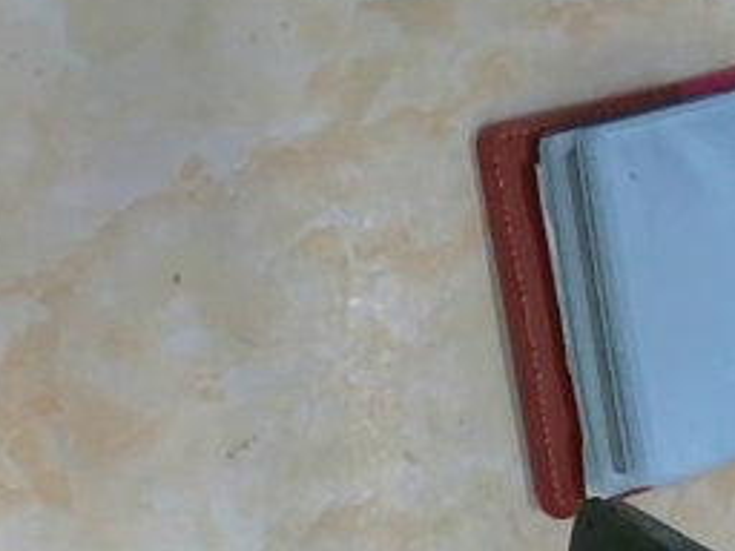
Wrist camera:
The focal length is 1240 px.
Compute the depth of the spot at pixel (196,388) in camera coordinates. Use cm. No need to be exact.
I'd estimate 30 cm.
Let me check the distance from the spot at pixel (104,170) to the spot at pixel (515,429). Use cm. No need to be exact.
13 cm or so.
Would you say the spot at pixel (104,170) is behind the spot at pixel (515,429), depth-wise, from the camera's view?
No
How much distance lies between the spot at pixel (311,208) and the spot at pixel (33,30), point to point? Use cm. No need to be exact.
It's about 8 cm.
What's the camera depth reading for the spot at pixel (33,30)? Use cm. No need to be exact.
Approximately 28 cm.
How far is the spot at pixel (311,208) from where the picture was taken? Use cm. No need to be exact.
Depth: 31 cm.
What's the 3D distance the spot at pixel (196,388) to the spot at pixel (635,282)? Use cm. No need to be exact.
Looks like 11 cm.
From this vantage point, how far off is the spot at pixel (176,454)? Use cm. No need to be exact.
Depth: 30 cm.
